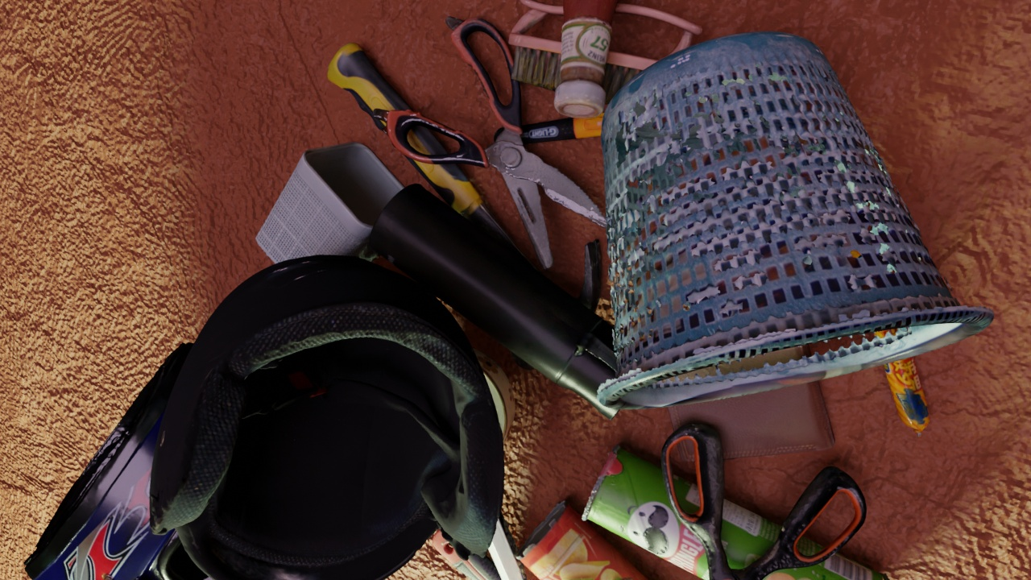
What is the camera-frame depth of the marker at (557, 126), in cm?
60.3
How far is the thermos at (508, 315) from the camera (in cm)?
58.6
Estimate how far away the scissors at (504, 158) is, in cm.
60.3
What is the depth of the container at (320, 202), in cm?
67.3
